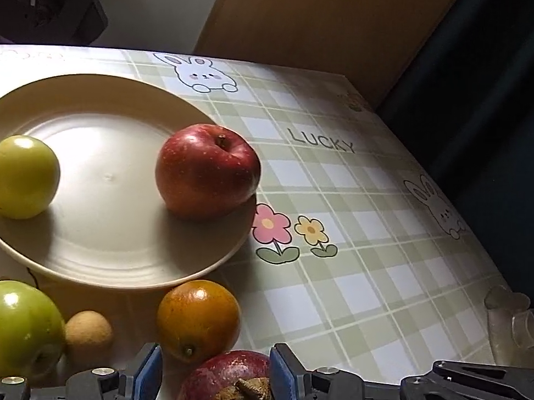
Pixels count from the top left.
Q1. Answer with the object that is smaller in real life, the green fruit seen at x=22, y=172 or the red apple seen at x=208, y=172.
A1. the green fruit

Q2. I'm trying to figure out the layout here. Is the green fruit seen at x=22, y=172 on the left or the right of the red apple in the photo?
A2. left

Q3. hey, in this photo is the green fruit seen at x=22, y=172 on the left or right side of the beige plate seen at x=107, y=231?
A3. left

